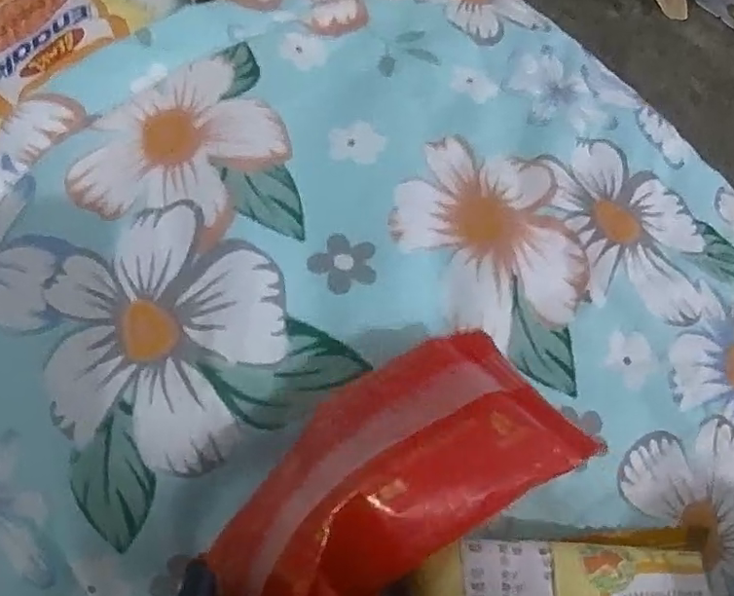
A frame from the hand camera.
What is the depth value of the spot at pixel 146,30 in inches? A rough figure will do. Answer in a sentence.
The z-distance from the camera to the spot at pixel 146,30 is 7 inches.
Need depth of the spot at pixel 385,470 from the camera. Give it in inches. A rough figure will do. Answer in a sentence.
Measured from the camera, the spot at pixel 385,470 is 4 inches away.
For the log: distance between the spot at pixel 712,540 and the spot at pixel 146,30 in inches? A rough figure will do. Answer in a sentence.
The real-world distance between the spot at pixel 712,540 and the spot at pixel 146,30 is approximately 10 inches.
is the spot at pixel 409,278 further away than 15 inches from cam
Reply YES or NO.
NO
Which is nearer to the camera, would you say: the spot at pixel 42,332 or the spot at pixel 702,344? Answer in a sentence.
The spot at pixel 42,332 and the spot at pixel 702,344 differ in depth, and the closer of them is the spot at pixel 42,332.
